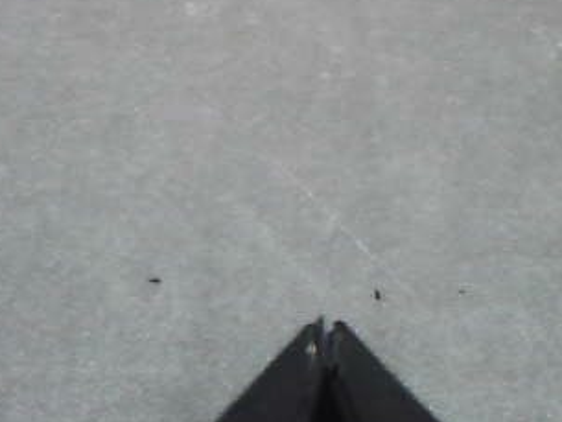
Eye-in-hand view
Does the camera see the spot at 474,362 at a greater distance than the spot at 433,234?
a) No
b) Yes
Answer: a)
Tell me: the spot at 304,102 or the spot at 304,6, which is nearer the camera?
a) the spot at 304,6
b) the spot at 304,102
Answer: b)
Straight-line distance, the spot at 474,362 to the spot at 483,234?
a) 2.3 cm
b) 5.9 cm
c) 9.5 cm
d) 3.6 cm
Answer: b)
is the spot at 100,343 nearer to camera compared to the spot at 483,234
a) No
b) Yes
Answer: b)
How far does the spot at 542,2 lie from the point of view of this shot?
a) 43.8 cm
b) 191.2 cm
c) 91.5 cm
Answer: a)
So how far is the spot at 304,6 from the spot at 304,102?
a) 16.4 cm
b) 53.7 cm
c) 29.7 cm
d) 9.1 cm
Answer: d)
Taking depth into account, what's the distance between the spot at 433,234 and the spot at 100,343?
a) 32.0 cm
b) 11.9 cm
c) 52.5 cm
d) 19.5 cm
Answer: b)
